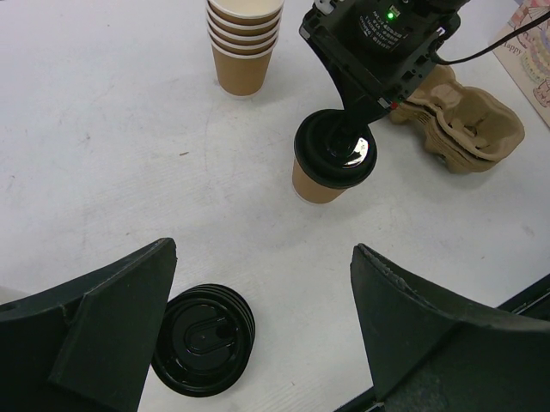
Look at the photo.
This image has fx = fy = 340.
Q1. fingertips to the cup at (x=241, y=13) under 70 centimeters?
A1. Yes.

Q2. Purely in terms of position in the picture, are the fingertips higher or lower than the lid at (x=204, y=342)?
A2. Higher.

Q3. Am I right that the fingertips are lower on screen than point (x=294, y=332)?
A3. No.

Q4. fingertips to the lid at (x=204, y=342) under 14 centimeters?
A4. No.

